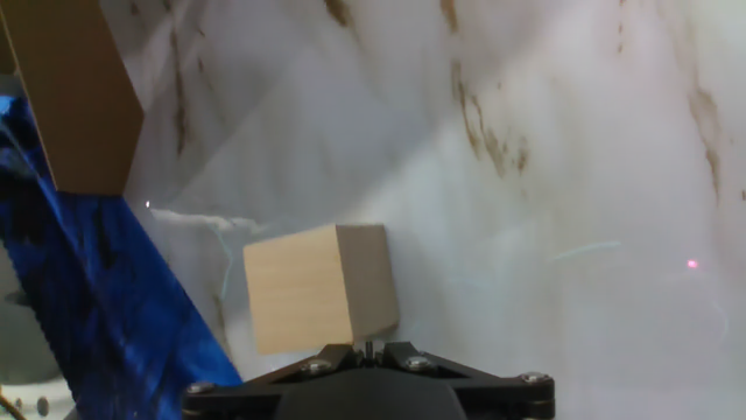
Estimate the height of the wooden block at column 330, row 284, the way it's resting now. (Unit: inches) Around 2.4 in.
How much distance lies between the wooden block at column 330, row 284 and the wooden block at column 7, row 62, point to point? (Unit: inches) Around 14.2 in.
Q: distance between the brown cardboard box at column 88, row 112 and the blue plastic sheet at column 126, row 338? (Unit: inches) Around 6.3 in.
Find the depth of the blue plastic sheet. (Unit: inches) Around 14.1 in.
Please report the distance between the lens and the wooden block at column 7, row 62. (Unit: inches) Around 17.0 in.
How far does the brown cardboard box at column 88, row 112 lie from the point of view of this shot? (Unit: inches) Around 14.7 in.
